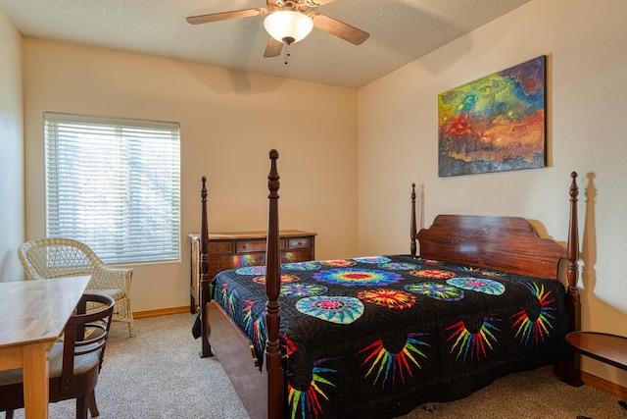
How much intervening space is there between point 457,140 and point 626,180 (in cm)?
136

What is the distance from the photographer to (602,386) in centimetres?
231

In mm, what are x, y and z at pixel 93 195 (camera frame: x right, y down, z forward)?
(-2241, -140, 3600)

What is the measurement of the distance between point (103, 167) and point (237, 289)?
2.39 m

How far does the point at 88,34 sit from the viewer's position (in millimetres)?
3248

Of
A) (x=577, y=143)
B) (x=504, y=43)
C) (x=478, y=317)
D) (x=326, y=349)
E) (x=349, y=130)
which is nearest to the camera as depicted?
(x=326, y=349)

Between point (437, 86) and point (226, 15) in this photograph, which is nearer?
point (226, 15)

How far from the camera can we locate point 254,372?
66.8 inches

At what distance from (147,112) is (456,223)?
3.33m

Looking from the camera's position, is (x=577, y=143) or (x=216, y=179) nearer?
(x=577, y=143)

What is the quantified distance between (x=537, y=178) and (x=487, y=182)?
44 centimetres

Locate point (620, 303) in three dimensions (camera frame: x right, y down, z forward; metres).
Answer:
(1.95, 0.60, 2.25)

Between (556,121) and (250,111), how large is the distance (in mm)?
3076

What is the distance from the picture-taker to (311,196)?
462 cm

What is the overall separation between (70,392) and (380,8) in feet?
10.3

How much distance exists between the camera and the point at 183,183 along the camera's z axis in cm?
391

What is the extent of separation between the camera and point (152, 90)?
3.77m

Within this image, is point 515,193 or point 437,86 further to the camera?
point 437,86

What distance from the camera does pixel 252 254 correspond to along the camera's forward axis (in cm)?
372

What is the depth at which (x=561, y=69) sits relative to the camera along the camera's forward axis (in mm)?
2547

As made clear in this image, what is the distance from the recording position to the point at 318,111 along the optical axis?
4641 mm

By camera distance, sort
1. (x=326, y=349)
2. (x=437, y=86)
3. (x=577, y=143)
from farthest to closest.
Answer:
(x=437, y=86) → (x=577, y=143) → (x=326, y=349)

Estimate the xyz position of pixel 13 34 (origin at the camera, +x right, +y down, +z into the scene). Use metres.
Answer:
(-2.57, -1.50, 3.03)
